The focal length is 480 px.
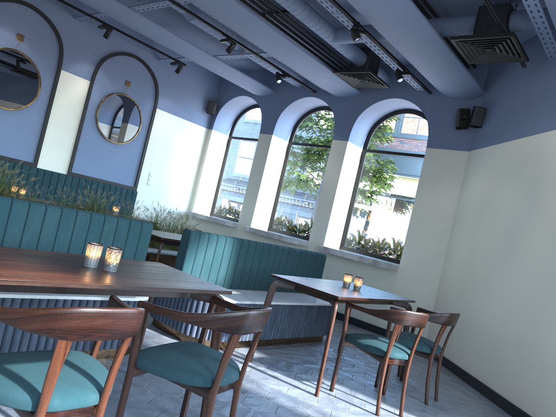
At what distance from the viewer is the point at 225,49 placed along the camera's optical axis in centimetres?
839

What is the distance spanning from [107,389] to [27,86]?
21.4 feet

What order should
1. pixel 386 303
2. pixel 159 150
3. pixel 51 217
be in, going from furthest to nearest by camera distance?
pixel 159 150, pixel 386 303, pixel 51 217

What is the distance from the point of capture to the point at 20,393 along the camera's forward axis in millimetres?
1572

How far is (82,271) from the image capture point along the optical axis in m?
2.28

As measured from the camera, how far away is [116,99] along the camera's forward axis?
8.05 m

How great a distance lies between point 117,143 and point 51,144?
109cm

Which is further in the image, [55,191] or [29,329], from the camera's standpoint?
[55,191]

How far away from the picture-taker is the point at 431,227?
6.48m

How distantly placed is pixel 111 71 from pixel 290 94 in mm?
3014

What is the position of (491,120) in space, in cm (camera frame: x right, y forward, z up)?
(263, 593, 108)

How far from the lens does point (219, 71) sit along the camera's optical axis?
7.93 m

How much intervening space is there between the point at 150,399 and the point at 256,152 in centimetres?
628

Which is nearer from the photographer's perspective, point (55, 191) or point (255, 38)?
point (255, 38)

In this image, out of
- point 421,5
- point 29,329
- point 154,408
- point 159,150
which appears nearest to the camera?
point 29,329

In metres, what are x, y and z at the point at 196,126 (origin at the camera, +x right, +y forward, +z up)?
(-1.60, 9.42, 1.61)

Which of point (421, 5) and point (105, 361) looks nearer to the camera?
point (105, 361)

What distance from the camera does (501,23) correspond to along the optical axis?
4.47 meters

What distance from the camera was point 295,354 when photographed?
4598mm

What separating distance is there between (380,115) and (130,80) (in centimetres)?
425

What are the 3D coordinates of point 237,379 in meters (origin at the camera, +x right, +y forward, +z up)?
(-0.19, 2.30, -0.82)

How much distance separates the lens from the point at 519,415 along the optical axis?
4.16 m

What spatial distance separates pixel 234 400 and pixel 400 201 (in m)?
5.56
